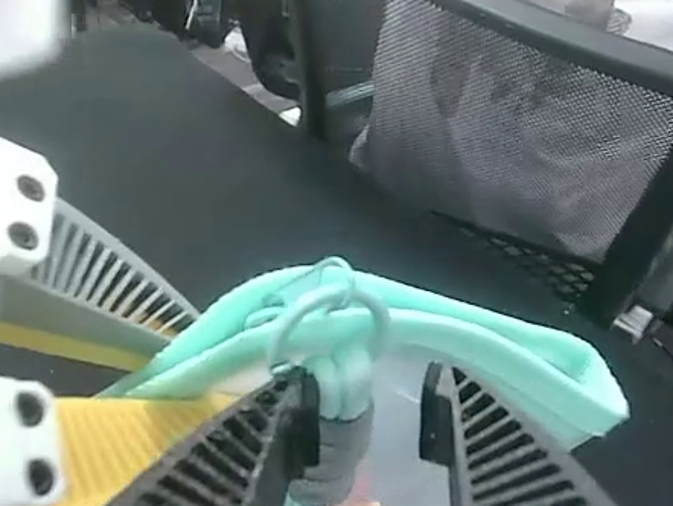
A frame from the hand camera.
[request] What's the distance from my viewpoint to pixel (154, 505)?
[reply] About 9.3cm from the camera.
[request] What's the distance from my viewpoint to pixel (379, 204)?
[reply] About 53.9cm from the camera.
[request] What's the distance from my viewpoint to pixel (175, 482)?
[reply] About 9.6cm from the camera.
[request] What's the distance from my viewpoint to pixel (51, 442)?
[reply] About 11.4cm from the camera.
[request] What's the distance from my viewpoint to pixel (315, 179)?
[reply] About 55.0cm from the camera.
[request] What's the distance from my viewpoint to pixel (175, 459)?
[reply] About 10.1cm from the camera.
